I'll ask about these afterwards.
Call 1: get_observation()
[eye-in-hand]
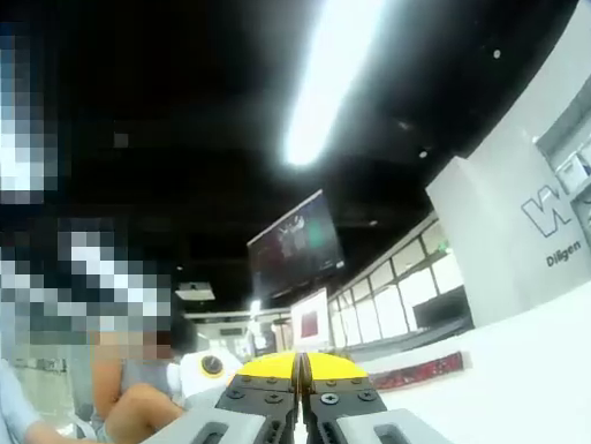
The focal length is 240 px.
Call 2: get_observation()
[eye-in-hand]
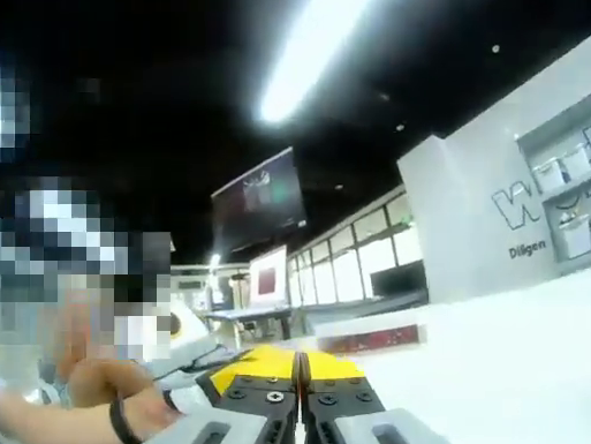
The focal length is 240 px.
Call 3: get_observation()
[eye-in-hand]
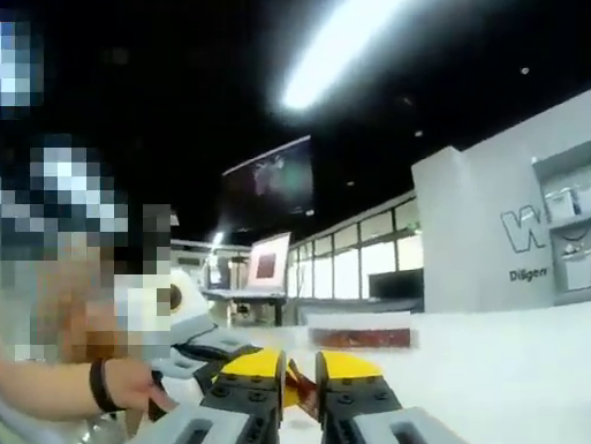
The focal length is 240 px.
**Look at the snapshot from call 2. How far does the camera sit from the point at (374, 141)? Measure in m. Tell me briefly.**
Depth: 2.79 m.

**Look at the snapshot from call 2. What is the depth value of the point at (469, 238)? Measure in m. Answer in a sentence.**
The depth is 2.10 m.

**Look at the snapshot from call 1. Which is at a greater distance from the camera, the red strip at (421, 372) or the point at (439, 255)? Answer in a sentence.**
It's the point at (439, 255).

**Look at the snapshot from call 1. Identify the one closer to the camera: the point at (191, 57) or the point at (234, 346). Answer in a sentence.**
It's the point at (191, 57).

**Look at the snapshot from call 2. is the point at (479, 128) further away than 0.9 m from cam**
yes

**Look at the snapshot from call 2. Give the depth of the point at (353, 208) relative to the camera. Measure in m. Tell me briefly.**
About 4.27 m from the camera.

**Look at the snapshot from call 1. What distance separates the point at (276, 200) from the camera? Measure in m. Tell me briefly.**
2.91 m, roughly.

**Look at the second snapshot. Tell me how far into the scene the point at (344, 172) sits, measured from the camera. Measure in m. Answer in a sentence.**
It's roughly 3.29 m from the lens.

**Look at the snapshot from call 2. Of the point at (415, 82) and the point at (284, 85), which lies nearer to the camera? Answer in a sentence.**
I'd say the point at (284, 85).

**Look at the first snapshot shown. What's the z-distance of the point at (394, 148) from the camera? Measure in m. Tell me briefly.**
Roughly 2.49 m from the viewpoint.

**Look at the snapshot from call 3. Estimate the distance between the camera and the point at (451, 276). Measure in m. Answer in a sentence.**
The point at (451, 276) sits about 2.24 m away.

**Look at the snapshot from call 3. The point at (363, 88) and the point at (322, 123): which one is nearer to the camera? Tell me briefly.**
The point at (363, 88).

